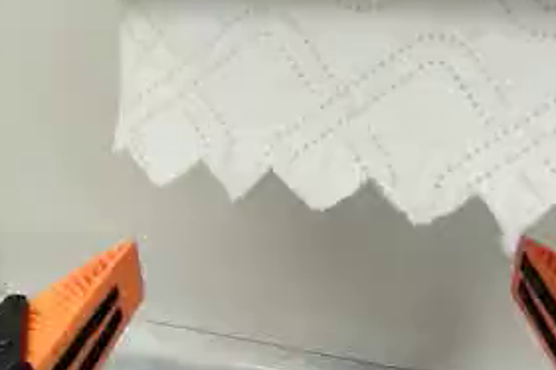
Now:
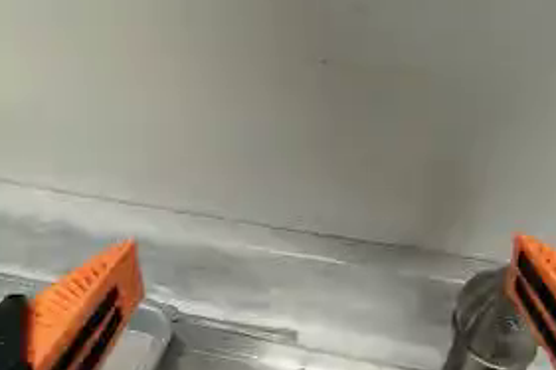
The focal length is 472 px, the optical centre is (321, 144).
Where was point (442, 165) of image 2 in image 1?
[440, 297]
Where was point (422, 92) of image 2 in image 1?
[420, 236]
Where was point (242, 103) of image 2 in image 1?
[263, 240]
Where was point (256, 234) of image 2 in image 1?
[270, 356]
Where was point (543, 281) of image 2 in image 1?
on the gripper
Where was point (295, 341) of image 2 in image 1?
out of view
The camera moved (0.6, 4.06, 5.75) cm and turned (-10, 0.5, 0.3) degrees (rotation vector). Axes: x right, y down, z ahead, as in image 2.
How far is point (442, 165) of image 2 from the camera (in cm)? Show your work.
Same point in image 1: (440, 297)
Lens distortion: small
Corrected for the turn = (440, 297) rotated by (10, -0.5, -0.3) degrees = (432, 209)
Shift in y = 209 − 165 = 44 px
Pixels from centre = 209 − 144 = 65 px
Depth = (focal length × move down − pixels from centre × move ahead) ÷ shift = (472 × 4.06 − 65 × 5.75) ÷ 44 = (1916.32 − 373.75) ÷ 44 = 1542.57 ÷ 44 = 35.1 cm
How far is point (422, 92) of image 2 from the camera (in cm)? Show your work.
Same point in image 1: (420, 236)
Lens distortion: small
Corrected for the turn = (420, 236) rotated by (10, -0.5, -0.3) degrees = (414, 152)
Shift in y = 152 − 92 = 60 px
Pixels from centre = 152 − 144 = 8 px
Depth = (focal length × move down − pixels from centre × move ahead) ÷ shift = (472 × 4.06 − 8 × 5.75) ÷ 60 = (1916.32 − 46) ÷ 60 = 1870.32 ÷ 60 = 31.2 cm
